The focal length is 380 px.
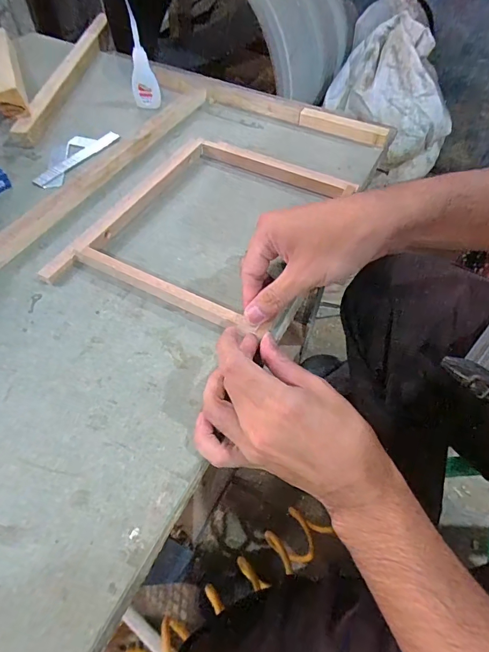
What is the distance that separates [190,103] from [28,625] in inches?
21.10

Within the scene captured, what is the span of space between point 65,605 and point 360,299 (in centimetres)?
38.2

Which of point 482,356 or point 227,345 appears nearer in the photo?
point 227,345

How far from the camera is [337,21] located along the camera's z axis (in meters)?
0.677

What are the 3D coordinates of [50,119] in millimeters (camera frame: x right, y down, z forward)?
(-238, -253, 469)

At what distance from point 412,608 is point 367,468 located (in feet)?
0.241

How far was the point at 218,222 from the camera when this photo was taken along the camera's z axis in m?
0.385

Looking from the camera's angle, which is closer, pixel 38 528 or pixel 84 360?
pixel 38 528

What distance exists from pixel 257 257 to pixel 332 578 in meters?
0.256

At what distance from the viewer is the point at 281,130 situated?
0.482 meters

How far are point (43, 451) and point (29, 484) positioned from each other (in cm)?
2.1

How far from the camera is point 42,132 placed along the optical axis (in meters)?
0.453

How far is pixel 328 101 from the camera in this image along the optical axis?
66.6 centimetres

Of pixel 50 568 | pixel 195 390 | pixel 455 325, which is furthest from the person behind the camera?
pixel 455 325

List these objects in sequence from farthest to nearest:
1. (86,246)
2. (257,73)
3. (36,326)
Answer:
1. (257,73)
2. (86,246)
3. (36,326)

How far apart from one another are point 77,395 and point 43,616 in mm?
128

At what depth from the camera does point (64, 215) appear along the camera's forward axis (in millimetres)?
381

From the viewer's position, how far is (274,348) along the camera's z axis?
281mm

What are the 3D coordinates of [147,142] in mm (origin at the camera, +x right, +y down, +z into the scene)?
(-114, -215, 449)

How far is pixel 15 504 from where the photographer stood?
0.234 metres

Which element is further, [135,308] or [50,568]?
[135,308]

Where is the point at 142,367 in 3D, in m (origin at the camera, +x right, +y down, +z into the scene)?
(-0.077, 0.031, 0.290)

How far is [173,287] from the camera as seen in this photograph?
0.315m
